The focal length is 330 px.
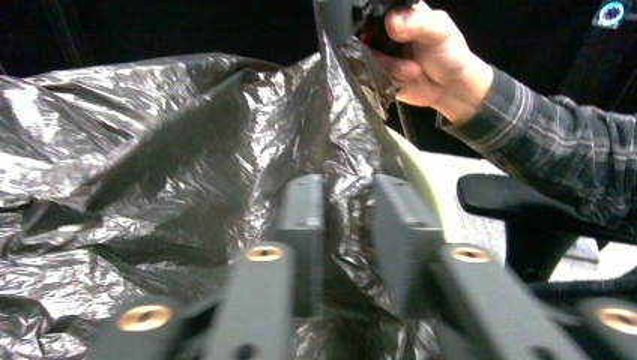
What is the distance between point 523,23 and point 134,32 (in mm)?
1468

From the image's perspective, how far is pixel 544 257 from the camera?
0.48 meters

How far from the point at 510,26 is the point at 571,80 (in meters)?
0.31

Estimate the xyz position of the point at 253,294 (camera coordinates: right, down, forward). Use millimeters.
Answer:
(-12, 21, 60)

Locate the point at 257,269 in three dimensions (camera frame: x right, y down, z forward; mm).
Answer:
(-13, 19, 68)

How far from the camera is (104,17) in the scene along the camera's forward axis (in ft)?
4.31

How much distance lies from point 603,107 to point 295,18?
114.8cm

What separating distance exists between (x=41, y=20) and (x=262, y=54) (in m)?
0.84

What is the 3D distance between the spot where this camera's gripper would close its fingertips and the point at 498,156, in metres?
0.31

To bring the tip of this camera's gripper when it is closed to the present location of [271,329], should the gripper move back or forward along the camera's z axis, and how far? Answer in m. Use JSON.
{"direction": "back", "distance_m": 0.061}

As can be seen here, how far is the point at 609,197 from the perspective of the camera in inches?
15.00

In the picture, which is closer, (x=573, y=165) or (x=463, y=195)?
(x=573, y=165)

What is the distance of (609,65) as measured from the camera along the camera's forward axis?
1.08 meters

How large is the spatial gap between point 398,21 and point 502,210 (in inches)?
13.74

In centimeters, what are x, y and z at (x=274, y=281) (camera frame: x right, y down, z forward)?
(-0.9, 2.0, 6.4)

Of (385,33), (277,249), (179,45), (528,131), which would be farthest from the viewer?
(179,45)

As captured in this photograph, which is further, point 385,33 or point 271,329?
point 385,33

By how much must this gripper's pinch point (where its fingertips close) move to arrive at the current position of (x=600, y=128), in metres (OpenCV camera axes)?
(0.298, -0.064, 0.240)

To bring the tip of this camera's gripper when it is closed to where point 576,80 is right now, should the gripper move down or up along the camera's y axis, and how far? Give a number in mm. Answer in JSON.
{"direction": "up", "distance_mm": 362}

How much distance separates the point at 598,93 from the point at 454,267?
4.818ft

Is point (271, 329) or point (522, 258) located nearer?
point (271, 329)

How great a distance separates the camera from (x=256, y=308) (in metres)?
0.06

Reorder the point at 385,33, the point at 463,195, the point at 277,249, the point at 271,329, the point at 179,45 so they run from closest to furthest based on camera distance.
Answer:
the point at 271,329, the point at 277,249, the point at 385,33, the point at 463,195, the point at 179,45

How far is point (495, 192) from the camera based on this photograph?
476mm

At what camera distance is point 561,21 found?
1.07 m

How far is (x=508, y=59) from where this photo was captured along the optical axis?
1.15 metres

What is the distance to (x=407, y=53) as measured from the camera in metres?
0.25
